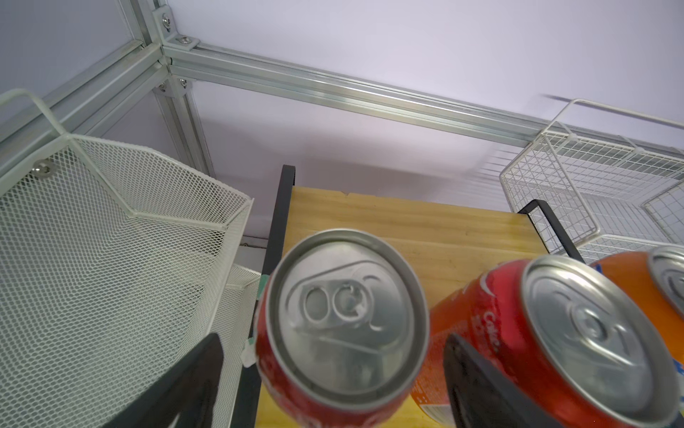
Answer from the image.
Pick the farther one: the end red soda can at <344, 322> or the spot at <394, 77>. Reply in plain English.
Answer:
In this photo, of the end red soda can at <344, 322> and the spot at <394, 77>, the more distant one is the spot at <394, 77>.
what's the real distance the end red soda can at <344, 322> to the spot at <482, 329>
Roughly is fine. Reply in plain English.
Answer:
Going straight from the end red soda can at <344, 322> to the spot at <482, 329> covers 62 millimetres.
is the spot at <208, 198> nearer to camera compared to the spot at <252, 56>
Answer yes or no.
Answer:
Yes.
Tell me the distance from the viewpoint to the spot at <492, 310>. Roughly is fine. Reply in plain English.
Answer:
The picture puts the spot at <492, 310> at a depth of 96 millimetres.
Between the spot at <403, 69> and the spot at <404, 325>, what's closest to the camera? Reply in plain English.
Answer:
When the spot at <403, 69> and the spot at <404, 325> are compared by distance to the camera, the closer is the spot at <404, 325>.
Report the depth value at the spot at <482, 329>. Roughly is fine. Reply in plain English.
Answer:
From the lens, the spot at <482, 329> is about 97 millimetres away.
